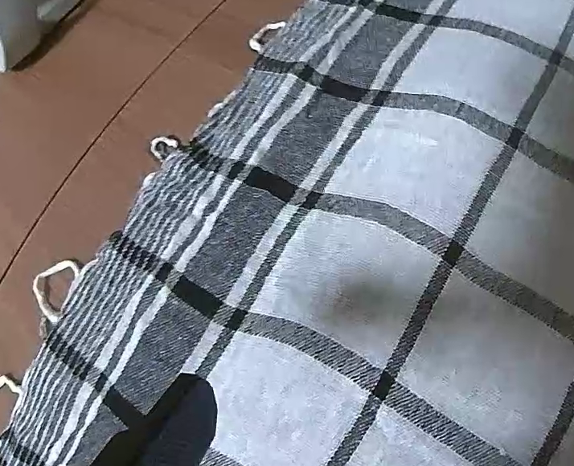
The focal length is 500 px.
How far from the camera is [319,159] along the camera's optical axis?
0.653 ft

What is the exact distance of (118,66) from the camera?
10.60 inches

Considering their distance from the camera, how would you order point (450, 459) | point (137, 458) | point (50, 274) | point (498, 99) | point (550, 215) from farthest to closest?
point (50, 274), point (498, 99), point (550, 215), point (450, 459), point (137, 458)

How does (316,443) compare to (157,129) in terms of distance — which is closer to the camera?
(316,443)

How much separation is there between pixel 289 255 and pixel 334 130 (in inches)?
2.22

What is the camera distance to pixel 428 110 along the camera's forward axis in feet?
0.635

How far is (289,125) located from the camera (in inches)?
8.21

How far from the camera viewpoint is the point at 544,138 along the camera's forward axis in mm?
176

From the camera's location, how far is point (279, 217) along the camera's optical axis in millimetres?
194

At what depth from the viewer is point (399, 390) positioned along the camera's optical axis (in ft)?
0.516

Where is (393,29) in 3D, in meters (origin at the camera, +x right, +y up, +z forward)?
(0.047, 0.098, 0.218)

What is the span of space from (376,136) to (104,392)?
15.4 cm

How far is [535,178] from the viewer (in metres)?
0.171

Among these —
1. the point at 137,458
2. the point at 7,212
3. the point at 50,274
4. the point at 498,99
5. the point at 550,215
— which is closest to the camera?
the point at 137,458

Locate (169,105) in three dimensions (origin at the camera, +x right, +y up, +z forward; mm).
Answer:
(-62, 63, 243)

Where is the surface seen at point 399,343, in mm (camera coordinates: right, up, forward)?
(38, -38, 163)

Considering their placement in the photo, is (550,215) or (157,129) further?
(157,129)

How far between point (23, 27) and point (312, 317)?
0.265 meters

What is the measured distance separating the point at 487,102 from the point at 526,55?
0.036m

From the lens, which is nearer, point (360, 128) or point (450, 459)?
point (450, 459)

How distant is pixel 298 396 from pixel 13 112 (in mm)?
260

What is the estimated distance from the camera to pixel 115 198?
0.228m

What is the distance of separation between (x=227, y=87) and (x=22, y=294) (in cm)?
14.6
